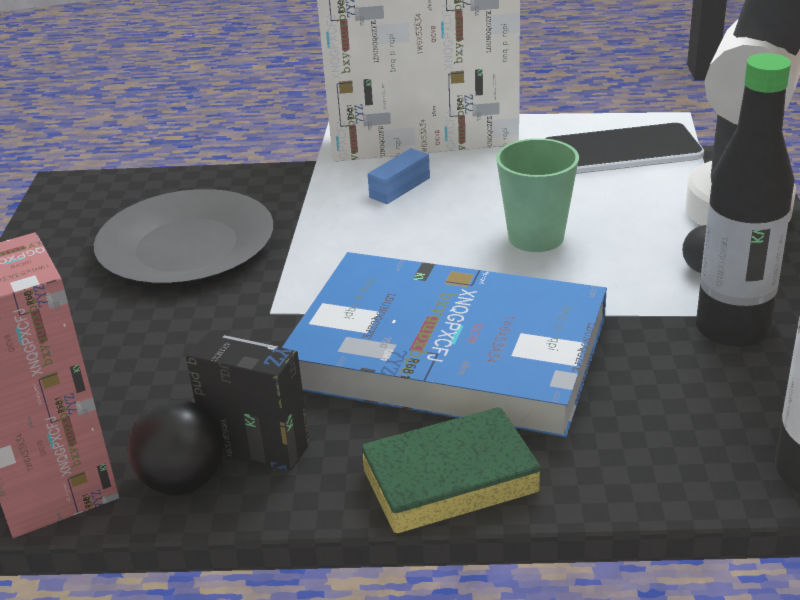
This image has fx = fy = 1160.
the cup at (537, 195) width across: 0.061 m
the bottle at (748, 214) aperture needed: 0.059 m
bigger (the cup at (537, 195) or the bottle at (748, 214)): the bottle
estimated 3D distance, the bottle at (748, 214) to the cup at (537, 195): 0.211 m
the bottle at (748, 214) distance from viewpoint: 0.861 m
